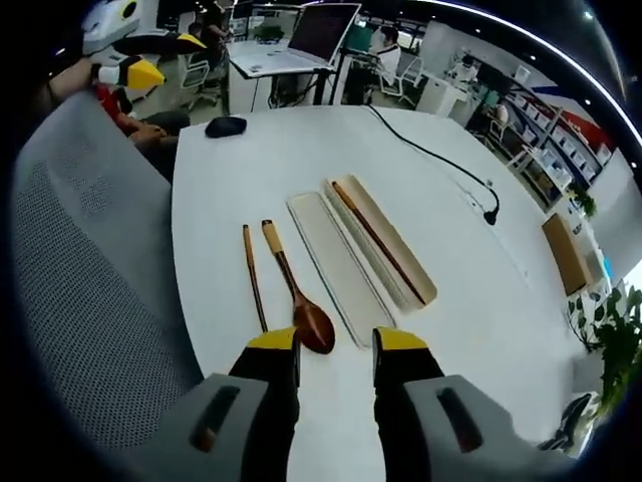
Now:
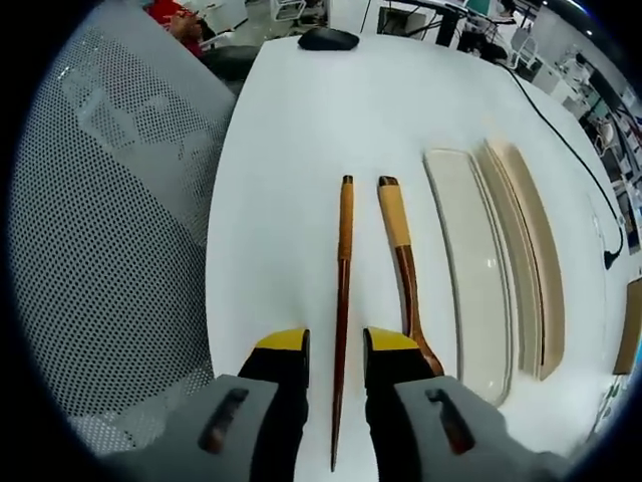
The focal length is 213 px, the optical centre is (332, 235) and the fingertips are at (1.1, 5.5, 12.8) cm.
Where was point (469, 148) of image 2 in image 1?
[319, 187]
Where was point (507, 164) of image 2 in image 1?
[346, 189]
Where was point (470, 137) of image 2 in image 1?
[320, 179]
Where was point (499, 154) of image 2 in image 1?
[339, 184]
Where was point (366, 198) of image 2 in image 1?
[257, 234]
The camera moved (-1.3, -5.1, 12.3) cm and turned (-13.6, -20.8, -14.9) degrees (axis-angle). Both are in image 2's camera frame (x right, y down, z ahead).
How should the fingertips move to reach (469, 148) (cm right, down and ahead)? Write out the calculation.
Match in image 1: (319, 187)
Lens distortion: too large to triangulate
Depth by eye: about 17.4 cm
Right of the camera: about 14.4 cm
Down from the camera: about -9.1 cm
From the fingertips = (right, down, depth) - fingertips = (14.4, -9.1, 17.4) - (1.1, 5.5, 12.8) = (13.3, -14.6, 4.6) cm
Between the fingers? no
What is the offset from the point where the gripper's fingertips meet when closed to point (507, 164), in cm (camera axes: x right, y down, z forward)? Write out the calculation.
Match in image 1: (346, 189)
Lens distortion: too large to triangulate
Depth by eye: about 15.3 cm
Right of the camera: about 17.9 cm
Down from the camera: about -7.2 cm
From the fingertips = (right, down, depth) - fingertips = (17.9, -7.2, 15.3) - (1.1, 5.5, 12.8) = (16.8, -12.7, 2.5) cm
Between the fingers? no
